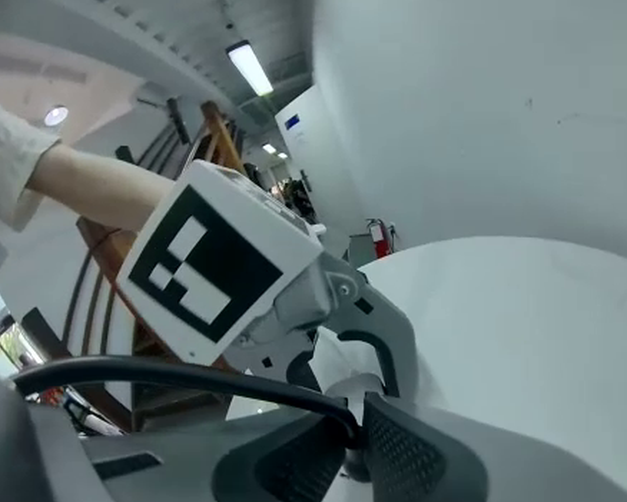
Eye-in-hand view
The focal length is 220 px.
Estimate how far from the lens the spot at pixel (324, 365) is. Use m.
The depth is 0.217 m.
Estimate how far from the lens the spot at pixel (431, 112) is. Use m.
The depth is 0.573 m.
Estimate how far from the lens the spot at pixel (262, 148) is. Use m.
The depth is 4.535 m.
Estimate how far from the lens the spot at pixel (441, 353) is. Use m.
The depth is 0.163 m.
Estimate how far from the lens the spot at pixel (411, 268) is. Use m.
The depth is 0.322 m.
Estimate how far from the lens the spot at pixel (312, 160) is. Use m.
The depth is 3.400 m.
